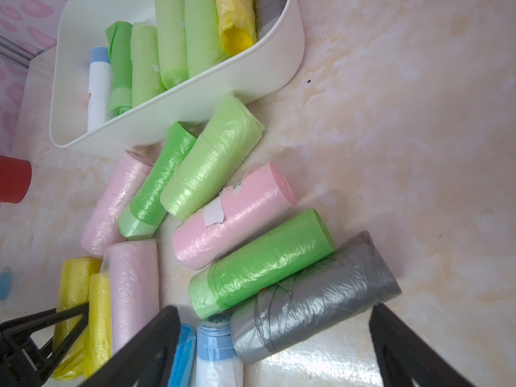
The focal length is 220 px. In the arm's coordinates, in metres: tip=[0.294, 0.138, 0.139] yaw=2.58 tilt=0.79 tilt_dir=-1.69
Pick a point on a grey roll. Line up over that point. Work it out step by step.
Grey roll: pixel (316, 294)
Spot straight below the gripper: (314, 287)
Gap right in the image ~ 0.001 m
Gap up in the image ~ -0.005 m
Image right, in the arm's axes = (cos(yaw), sin(yaw)) = (cos(2.58), sin(2.58)) = (-0.846, 0.533)
Image up, in the arm's axes = (-sin(yaw), cos(yaw)) = (-0.533, -0.846)
Move = gap right * image right + gap up * image up = 0.001 * (-0.846, 0.533) + (-0.005) * (-0.533, -0.846) = (0.002, 0.005) m
New position = tip + move = (0.294, 0.138) + (0.002, 0.005) = (0.296, 0.143) m
Length of the move = sqrt(0.002**2 + 0.005**2) = 0.005 m
Already lined up (within 0.02 m)? 0.005 < 0.02, so yes
